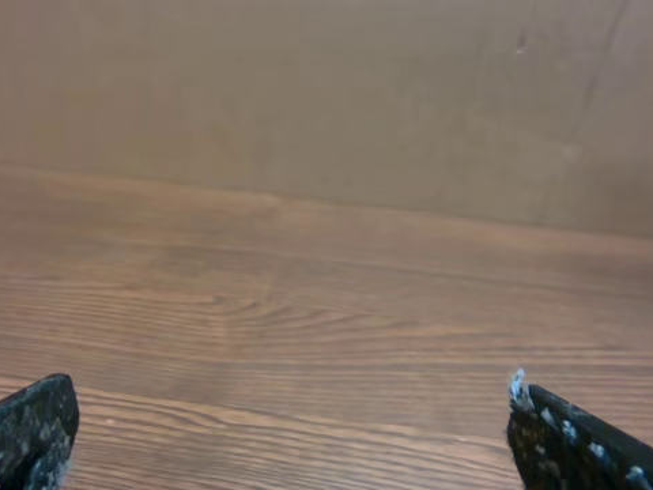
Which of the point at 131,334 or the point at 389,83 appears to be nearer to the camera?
the point at 131,334

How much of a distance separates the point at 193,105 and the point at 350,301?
1.120ft

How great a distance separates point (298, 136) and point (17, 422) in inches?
21.36

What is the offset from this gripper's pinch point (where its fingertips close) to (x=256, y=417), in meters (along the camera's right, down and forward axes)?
(-0.041, 0.082, 0.199)

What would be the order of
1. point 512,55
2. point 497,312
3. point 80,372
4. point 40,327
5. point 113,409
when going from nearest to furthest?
point 113,409 < point 80,372 < point 40,327 < point 497,312 < point 512,55

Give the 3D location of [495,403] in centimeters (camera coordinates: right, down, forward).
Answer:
(12.4, 11.7, 33.1)

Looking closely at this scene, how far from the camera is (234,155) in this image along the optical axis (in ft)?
1.967

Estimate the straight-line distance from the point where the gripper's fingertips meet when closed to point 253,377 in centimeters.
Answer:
24.2

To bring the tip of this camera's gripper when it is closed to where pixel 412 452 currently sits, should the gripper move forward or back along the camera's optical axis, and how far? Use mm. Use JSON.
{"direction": "forward", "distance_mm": 191}

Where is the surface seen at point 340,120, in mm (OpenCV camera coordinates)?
(18, -161, 574)

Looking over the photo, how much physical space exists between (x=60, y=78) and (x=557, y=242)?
2.233 ft

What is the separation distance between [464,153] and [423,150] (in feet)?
0.175

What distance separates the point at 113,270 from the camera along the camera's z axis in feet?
1.376

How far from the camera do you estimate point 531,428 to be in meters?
0.091

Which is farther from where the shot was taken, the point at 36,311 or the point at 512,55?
the point at 512,55

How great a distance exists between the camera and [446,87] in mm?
553

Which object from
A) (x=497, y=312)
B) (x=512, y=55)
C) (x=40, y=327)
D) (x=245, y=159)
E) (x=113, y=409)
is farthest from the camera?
(x=245, y=159)

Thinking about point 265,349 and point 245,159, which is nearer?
point 265,349

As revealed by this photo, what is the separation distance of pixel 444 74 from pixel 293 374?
1.343 ft

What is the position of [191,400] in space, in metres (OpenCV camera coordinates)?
(-0.093, 0.107, 0.298)

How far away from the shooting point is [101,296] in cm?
38.4

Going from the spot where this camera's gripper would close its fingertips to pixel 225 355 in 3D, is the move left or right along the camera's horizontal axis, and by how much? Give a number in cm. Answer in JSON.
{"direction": "left", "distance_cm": 7.3}

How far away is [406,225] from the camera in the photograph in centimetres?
58.3

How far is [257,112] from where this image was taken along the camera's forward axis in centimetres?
57.2

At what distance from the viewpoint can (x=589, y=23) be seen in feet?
1.697

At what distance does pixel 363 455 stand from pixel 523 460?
20.6 cm

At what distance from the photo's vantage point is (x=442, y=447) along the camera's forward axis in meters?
0.292
